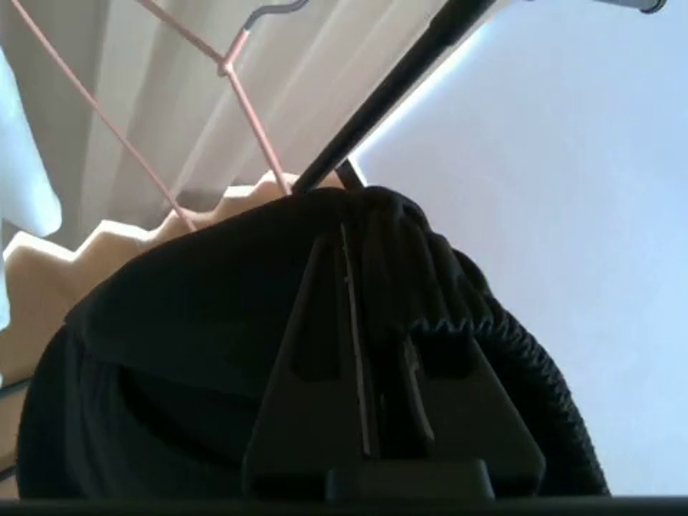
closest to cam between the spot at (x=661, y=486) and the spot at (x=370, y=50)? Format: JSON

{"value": "spot at (x=370, y=50)"}

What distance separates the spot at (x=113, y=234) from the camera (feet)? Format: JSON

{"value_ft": 4.3}

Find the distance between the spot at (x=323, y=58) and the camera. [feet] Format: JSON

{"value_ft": 3.4}

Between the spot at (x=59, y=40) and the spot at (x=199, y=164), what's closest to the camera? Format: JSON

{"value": "spot at (x=59, y=40)"}

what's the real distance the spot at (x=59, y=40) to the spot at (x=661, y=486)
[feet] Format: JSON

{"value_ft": 5.8}

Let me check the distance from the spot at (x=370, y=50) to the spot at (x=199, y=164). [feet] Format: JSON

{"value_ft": 1.7}

